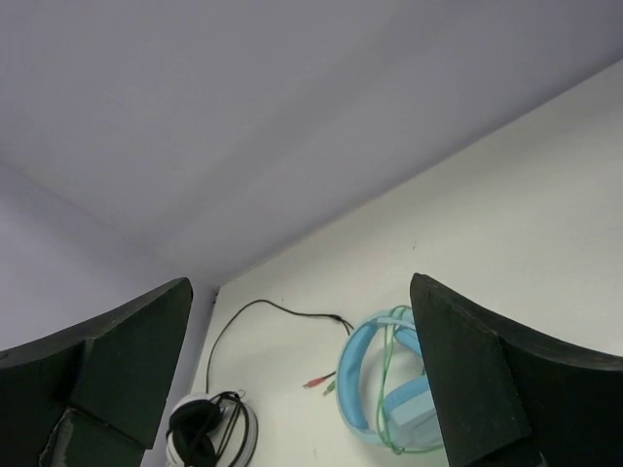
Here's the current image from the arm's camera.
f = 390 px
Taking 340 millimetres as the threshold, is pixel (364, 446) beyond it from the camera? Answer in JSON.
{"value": true}
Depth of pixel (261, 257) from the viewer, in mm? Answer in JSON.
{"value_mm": 1086}
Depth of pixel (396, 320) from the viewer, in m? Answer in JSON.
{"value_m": 0.520}
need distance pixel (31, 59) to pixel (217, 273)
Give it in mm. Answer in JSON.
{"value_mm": 676}
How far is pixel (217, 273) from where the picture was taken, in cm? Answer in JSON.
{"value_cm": 116.4}
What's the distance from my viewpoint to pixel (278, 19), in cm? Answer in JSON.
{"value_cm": 63.8}
